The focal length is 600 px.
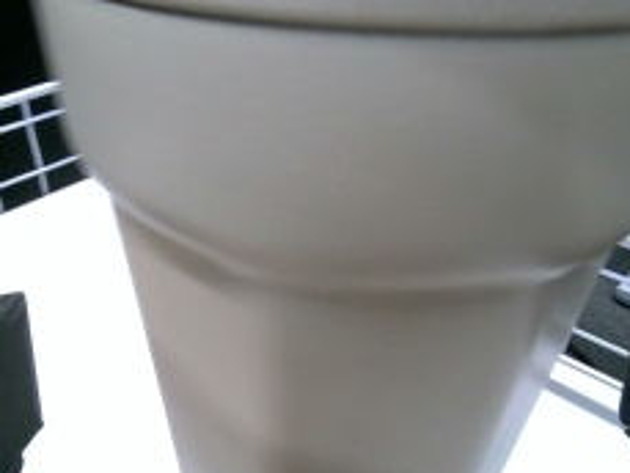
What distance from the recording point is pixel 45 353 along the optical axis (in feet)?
0.703

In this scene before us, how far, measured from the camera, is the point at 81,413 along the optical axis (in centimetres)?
19.1

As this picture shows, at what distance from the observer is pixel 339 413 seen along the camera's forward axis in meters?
0.093

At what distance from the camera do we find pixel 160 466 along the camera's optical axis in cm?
17.5

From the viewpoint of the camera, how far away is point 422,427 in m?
0.097

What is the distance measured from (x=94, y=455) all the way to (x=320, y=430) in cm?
11.3

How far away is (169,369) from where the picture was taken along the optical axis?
0.361 ft

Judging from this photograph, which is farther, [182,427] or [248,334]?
[182,427]

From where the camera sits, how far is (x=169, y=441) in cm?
18.3

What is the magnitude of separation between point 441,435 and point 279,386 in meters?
0.030

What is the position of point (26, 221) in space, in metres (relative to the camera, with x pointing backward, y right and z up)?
(-0.290, -0.144, 0.008)

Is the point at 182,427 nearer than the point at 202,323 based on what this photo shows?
No

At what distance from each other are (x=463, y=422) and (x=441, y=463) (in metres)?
0.010

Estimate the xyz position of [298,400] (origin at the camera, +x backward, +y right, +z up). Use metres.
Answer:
(-0.093, -0.003, -0.026)

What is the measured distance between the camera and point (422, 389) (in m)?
0.092

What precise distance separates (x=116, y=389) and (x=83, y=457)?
0.095 ft

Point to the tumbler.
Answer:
[381,317]

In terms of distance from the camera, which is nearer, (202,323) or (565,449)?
(202,323)
